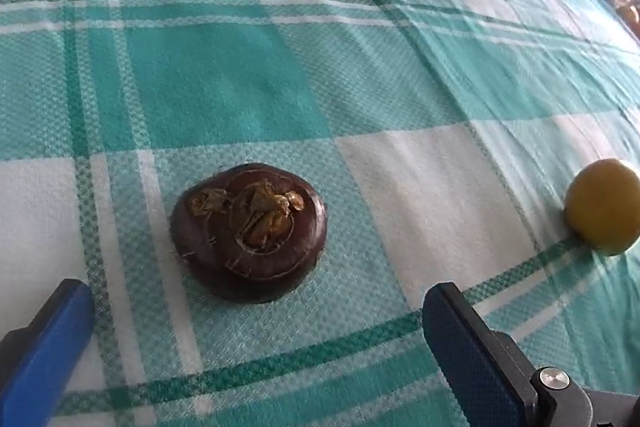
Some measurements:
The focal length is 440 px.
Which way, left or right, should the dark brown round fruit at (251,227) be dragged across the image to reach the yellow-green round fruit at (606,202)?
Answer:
Right
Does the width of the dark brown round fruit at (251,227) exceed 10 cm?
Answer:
No
